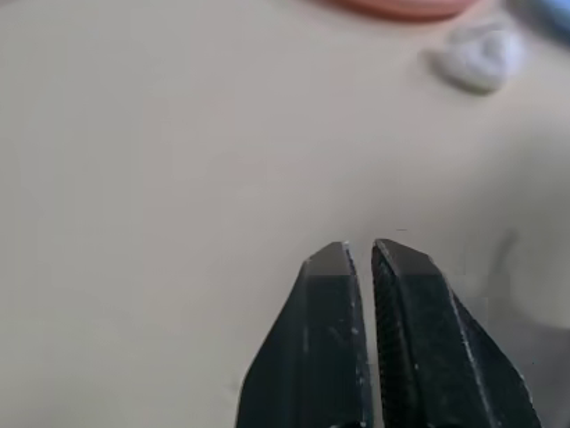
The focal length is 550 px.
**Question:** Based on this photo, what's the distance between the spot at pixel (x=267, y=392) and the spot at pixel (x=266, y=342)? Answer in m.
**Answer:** 0.009 m.

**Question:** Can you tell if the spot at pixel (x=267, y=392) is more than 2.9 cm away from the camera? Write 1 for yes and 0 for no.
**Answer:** 1

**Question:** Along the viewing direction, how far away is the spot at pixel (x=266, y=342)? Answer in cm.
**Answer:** 7.2 cm.

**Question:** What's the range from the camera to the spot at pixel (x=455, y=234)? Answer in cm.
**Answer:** 27.8 cm.

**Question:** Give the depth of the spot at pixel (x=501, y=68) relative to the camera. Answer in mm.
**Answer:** 380 mm.

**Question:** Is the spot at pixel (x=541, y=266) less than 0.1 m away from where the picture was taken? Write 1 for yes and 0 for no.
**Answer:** 0

